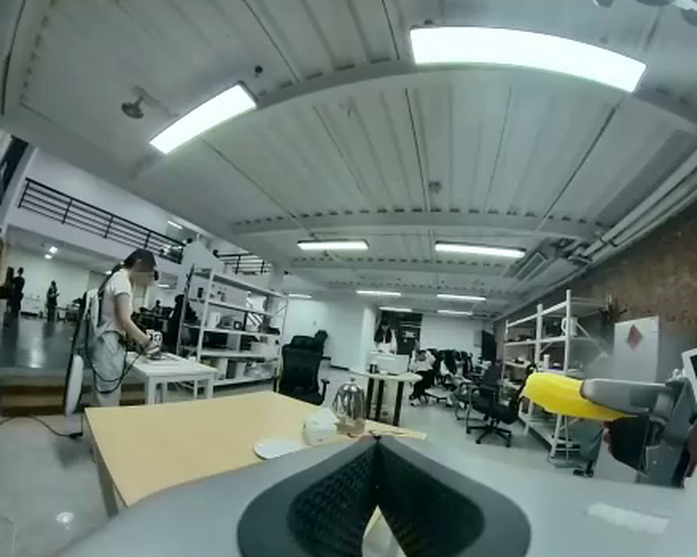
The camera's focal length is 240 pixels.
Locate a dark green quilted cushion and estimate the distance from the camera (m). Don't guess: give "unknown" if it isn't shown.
unknown
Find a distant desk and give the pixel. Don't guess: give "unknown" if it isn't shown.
column 171, row 374
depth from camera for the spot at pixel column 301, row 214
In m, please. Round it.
Approx. 3.6 meters
